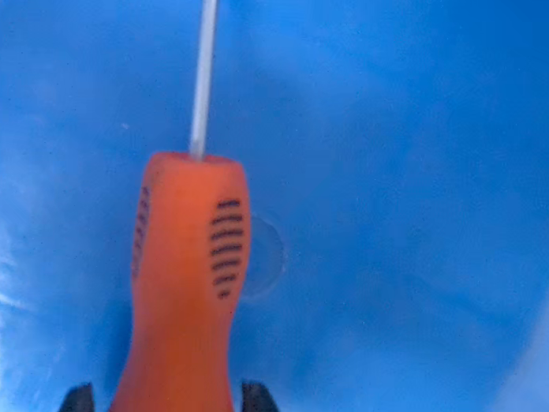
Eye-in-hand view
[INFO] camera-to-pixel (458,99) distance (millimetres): 114
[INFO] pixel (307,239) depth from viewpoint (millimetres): 113
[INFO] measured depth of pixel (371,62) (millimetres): 107
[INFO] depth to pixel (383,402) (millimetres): 127
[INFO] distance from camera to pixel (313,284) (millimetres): 116
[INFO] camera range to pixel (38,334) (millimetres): 103
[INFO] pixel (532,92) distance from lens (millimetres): 118
